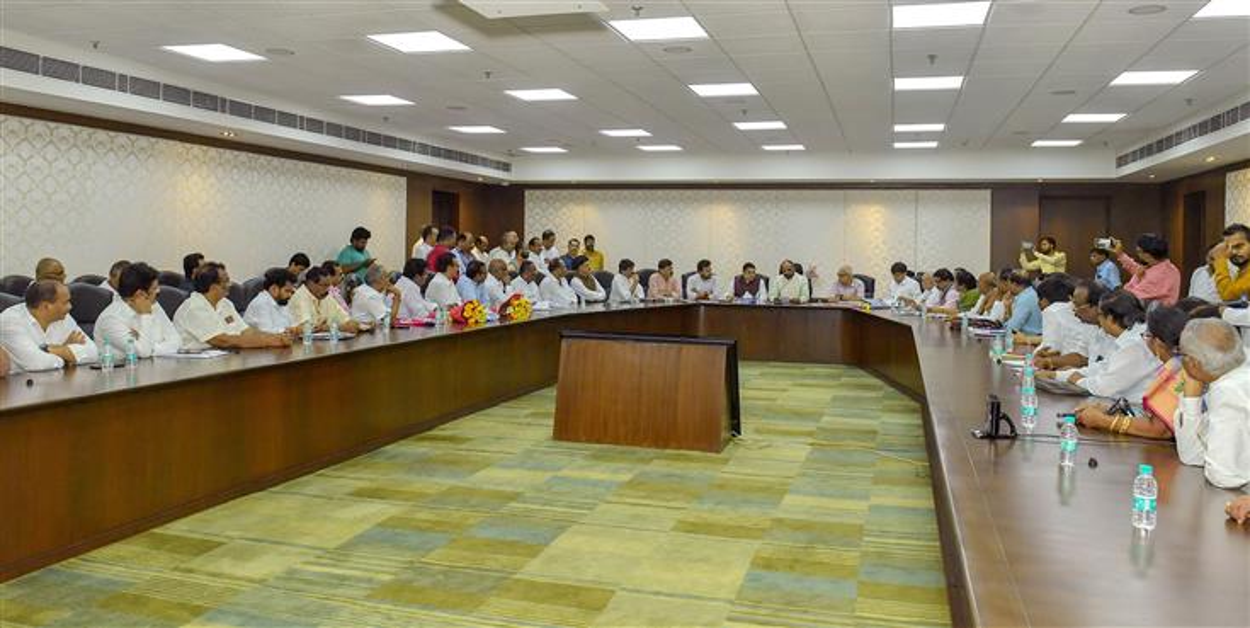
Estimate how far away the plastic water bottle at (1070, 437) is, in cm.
326.3
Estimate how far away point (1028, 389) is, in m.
3.922
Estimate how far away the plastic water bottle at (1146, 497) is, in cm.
244.5
